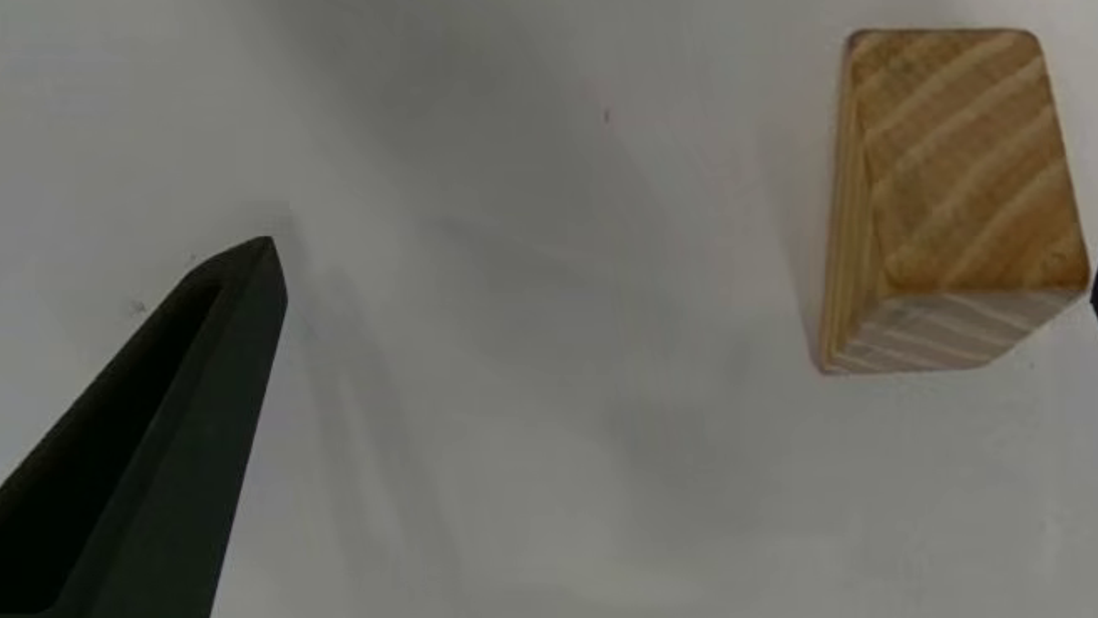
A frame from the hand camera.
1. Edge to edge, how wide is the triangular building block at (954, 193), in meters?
Approx. 0.029 meters
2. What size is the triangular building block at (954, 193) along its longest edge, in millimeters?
Approx. 46 millimeters
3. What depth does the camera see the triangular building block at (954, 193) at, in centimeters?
Approx. 12.8 centimeters
